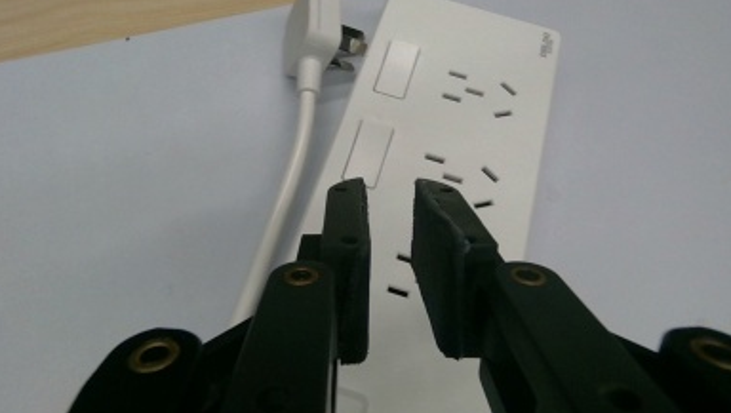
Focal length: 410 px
- What is the distance between the camera and the white power strip at pixel column 454, row 145 (millimetres)? Digits only.
= 172
- What is the distance between the camera and the surface at column 473, row 383 (millimetres)? Digits only.
= 140
- What is the distance between the camera and the surface at column 691, row 166 (millimetres)? Digits only.
= 203
- What is the distance between the camera and the surface at column 105, row 318 (millimetres)? Digits only.
= 162
- What is the distance between the camera and the surface at column 539, row 99 (millimetres)? Digits only.
= 183
- What is the distance between the camera and the surface at column 404, row 295 (millimetres)? Digits only.
= 150
- Please report the distance between the lens and the surface at column 570, row 18. I need it in millimetres. Digits only.
= 231
- What's the z-distance of the surface at column 0, row 99 from the camera (millimetres)? Digits only.
= 192
